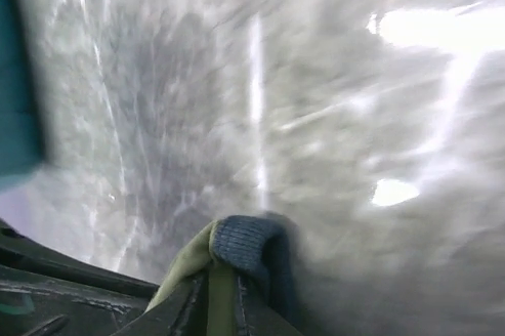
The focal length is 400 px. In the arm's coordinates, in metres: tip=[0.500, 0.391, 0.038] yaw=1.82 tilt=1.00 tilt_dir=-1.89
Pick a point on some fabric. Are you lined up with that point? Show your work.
Fabric: at (247, 246)
Going straight down, the gripper lands at: (218, 274)
Gap right in the image: about 0.017 m
Gap up in the image: about 0.018 m
Image right, in the arm's axes = (cos(yaw), sin(yaw)) = (cos(1.82), sin(1.82)) = (-0.247, 0.969)
Image up, in the arm's axes = (-sin(yaw), cos(yaw)) = (-0.969, -0.247)
Move = gap right * image right + gap up * image up = 0.017 * (-0.247, 0.969) + 0.018 * (-0.969, -0.247) = (-0.022, 0.012) m
Target = tip + move = (0.500, 0.391) + (-0.022, 0.012) = (0.478, 0.403) m
Distance to move = sqrt((-0.022)^2 + 0.012^2) = 0.025 m
Lined up (within 0.02 m)? 0.025 >= 0.02, so no
